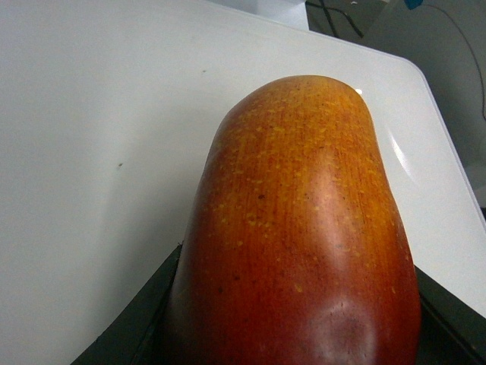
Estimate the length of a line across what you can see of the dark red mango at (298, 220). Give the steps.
Actual size: about 4.9 cm
Edges: (192, 220), (400, 220)
Apparent size = 400 - 192 = 208 px
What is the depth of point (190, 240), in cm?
6.8
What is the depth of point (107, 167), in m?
0.13
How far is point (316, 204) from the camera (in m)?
0.06
